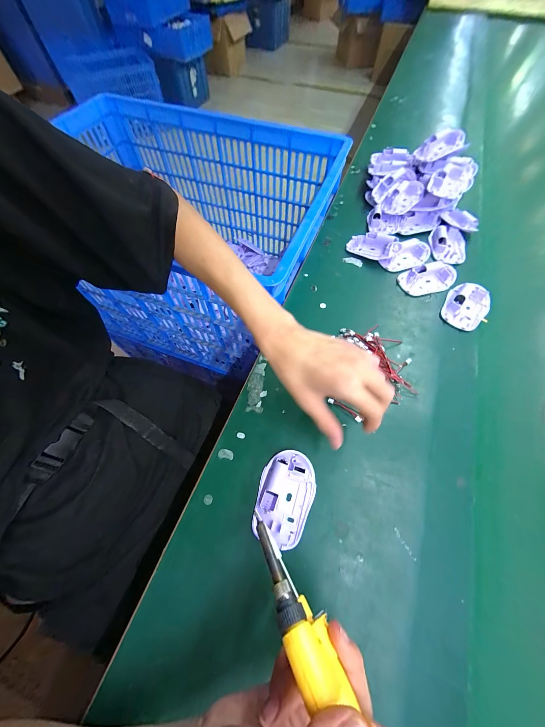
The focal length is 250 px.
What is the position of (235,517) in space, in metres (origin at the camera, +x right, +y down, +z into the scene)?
(-0.042, 0.174, 0.277)

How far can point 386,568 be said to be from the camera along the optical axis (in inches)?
9.90

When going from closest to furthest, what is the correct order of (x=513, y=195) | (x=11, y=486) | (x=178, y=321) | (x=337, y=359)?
(x=337, y=359)
(x=11, y=486)
(x=178, y=321)
(x=513, y=195)

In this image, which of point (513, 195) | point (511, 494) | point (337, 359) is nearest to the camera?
point (337, 359)

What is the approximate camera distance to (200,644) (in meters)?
0.23

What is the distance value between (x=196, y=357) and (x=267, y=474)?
0.52 meters

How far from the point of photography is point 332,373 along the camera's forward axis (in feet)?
0.76

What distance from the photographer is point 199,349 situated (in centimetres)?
67.6

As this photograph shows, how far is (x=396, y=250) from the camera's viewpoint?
436mm

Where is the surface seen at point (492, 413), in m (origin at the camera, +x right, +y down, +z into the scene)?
(0.300, 0.068, 0.335)

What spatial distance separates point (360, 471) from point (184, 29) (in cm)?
283.9

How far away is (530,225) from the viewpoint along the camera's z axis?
4.665ft

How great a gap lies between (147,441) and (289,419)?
0.21 m

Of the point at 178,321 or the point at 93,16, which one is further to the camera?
the point at 93,16

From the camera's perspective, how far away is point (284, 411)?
13.08 inches

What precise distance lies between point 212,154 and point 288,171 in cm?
21.3

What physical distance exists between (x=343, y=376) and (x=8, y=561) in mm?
419

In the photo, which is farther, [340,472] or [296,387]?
[340,472]

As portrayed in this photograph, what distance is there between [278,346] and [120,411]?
10.10 inches

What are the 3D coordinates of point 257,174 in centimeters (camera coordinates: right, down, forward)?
(-4.0, -49.6, 64.7)

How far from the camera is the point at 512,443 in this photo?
31.8 cm

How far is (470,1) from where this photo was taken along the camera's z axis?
1222 mm

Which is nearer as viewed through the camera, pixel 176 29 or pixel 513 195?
pixel 513 195
